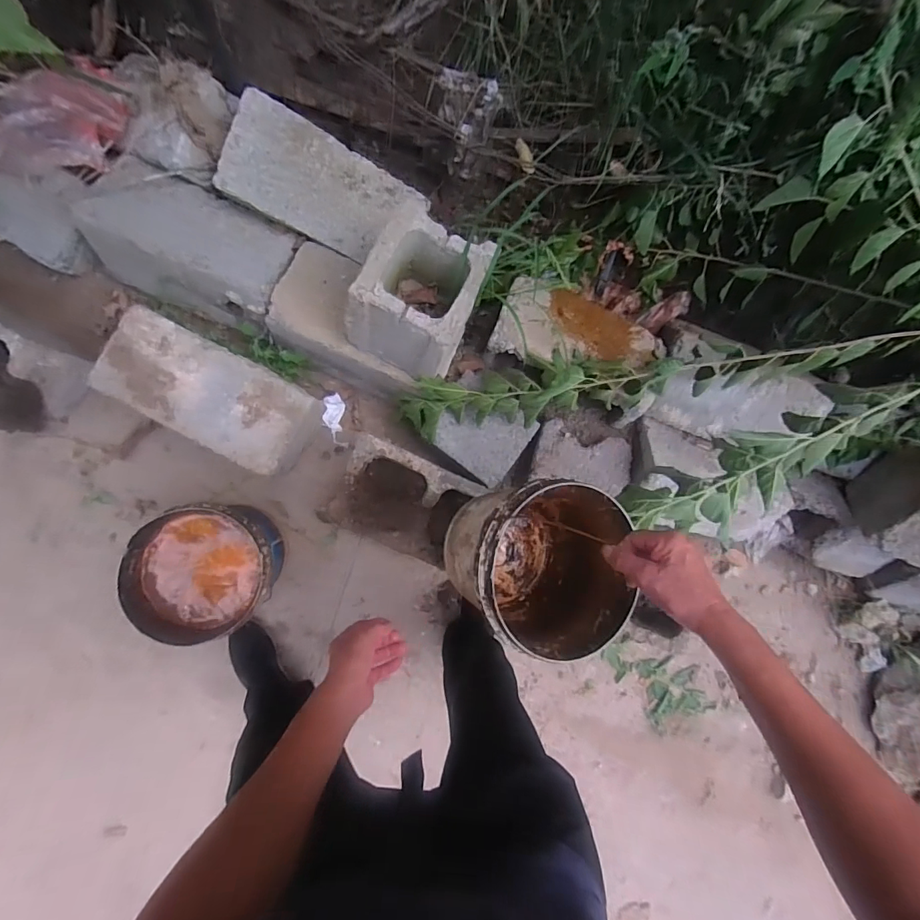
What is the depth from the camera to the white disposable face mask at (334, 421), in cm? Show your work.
Edge pixels: (338, 393), (334, 442)
True size parallel to the image plane ≈ 11.9 cm
Size in pixels = √((338 − 334)² + (442 − 393)²) = 49 px
Focal length ≈ 460 px
Distance from the camera = focal length × true size / size in pixels = 460 × 11.9 / 49 = 111.7 cm
